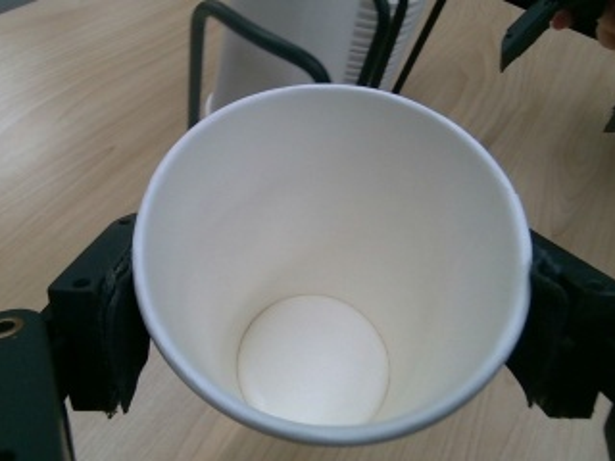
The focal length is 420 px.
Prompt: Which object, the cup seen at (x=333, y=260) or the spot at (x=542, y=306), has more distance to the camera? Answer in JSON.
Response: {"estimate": "cup seen at (x=333, y=260)"}

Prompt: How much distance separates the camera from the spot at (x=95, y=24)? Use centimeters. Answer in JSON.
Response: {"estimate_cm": 35.5}

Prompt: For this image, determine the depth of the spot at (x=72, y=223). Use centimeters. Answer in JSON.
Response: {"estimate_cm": 23.4}

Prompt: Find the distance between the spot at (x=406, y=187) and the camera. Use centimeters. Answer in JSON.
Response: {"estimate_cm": 10.2}

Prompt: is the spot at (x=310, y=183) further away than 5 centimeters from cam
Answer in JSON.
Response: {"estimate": true}

